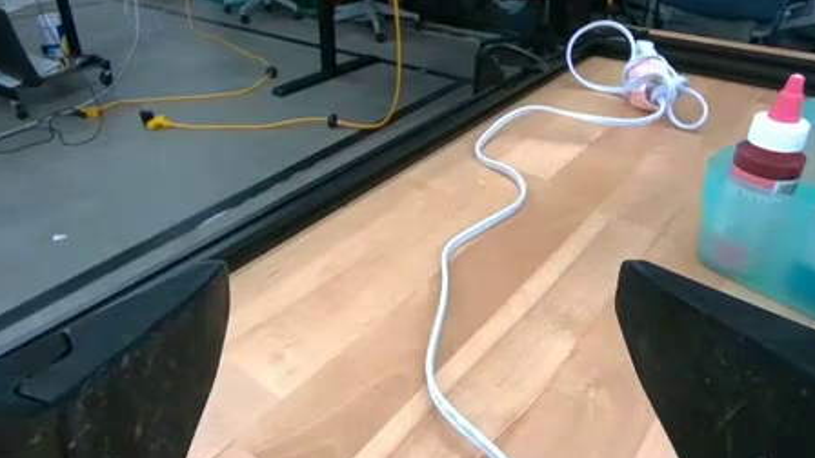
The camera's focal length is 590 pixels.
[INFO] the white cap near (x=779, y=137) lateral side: right
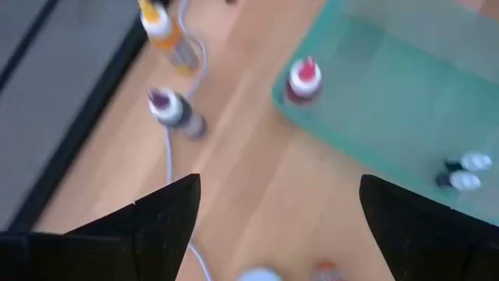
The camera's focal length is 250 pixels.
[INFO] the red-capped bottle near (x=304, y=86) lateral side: right
